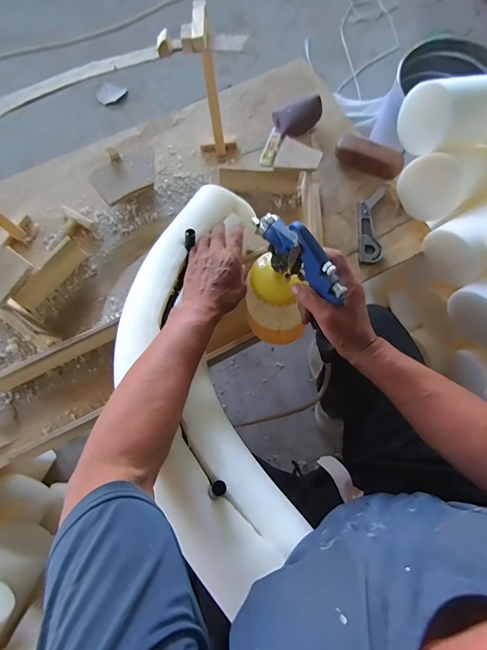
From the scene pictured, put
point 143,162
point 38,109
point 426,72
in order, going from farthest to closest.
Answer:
point 38,109 > point 426,72 > point 143,162

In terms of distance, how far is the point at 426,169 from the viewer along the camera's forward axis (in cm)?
69.9

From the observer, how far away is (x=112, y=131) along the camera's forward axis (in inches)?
54.31

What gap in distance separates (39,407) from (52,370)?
0.244 feet

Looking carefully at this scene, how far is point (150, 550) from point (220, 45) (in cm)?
67.8

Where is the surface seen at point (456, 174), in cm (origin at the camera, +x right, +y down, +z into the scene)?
(41.5, -29.3, 68.3)

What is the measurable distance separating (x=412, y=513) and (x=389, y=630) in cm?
17.6

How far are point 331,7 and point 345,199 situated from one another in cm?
115.4

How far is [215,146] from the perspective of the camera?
0.813 metres

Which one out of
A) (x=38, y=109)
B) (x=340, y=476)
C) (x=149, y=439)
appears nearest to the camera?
(x=149, y=439)

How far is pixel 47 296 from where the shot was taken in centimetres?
74.1

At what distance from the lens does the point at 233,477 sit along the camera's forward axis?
1.320 feet

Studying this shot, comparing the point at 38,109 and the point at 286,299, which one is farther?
the point at 38,109

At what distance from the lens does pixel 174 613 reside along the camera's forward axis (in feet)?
0.737

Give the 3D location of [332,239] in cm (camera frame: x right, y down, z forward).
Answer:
(19.5, -18.7, 76.5)

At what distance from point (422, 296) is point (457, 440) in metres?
0.520

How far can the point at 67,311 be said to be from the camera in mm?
741

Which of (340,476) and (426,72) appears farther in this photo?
(426,72)

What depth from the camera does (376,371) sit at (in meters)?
0.437

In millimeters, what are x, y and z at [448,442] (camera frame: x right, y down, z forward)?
(241, 138, 411)

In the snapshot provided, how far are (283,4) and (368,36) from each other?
37.1 centimetres

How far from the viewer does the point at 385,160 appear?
780 millimetres

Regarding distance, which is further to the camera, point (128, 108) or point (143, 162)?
point (128, 108)
